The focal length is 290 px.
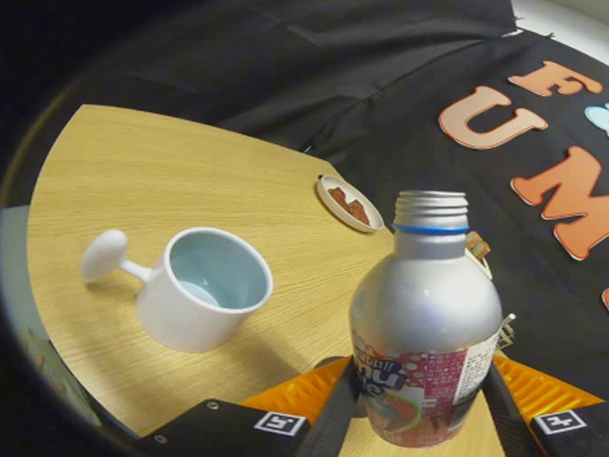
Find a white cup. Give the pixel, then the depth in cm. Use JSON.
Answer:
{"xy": [204, 287], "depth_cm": 23.2}

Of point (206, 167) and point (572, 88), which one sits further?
point (572, 88)

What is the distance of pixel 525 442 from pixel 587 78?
1.092 metres

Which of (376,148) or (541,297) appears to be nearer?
(541,297)

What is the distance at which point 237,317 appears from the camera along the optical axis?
166 millimetres

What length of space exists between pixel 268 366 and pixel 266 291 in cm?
10.6

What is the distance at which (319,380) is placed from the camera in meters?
0.112

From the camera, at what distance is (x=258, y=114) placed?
0.872 m

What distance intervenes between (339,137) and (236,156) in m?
0.550

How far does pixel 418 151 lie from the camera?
0.831 m

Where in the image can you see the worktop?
(128,166)

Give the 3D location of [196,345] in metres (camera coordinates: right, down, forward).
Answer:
(-0.087, 0.090, 0.190)

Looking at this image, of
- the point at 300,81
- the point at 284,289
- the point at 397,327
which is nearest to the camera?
the point at 397,327

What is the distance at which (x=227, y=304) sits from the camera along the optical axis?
231 millimetres

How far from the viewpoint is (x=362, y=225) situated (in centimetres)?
62.2

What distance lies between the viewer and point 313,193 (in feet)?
2.031

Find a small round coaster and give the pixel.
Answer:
(349, 204)

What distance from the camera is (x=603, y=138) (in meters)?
0.466

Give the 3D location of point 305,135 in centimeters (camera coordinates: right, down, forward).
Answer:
(-1.8, -36.0, 96.4)

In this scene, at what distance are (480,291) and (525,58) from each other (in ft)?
3.450
